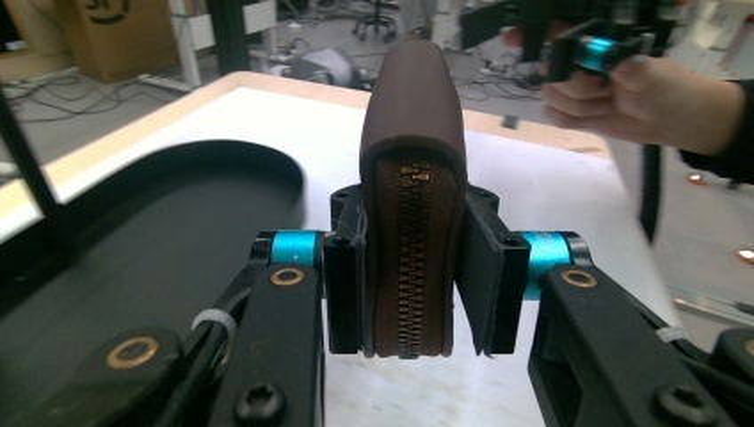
The brown zip pouch is approximately 2.1 centimetres in width.
The brown zip pouch appears at a camera distance of 8.0 centimetres.
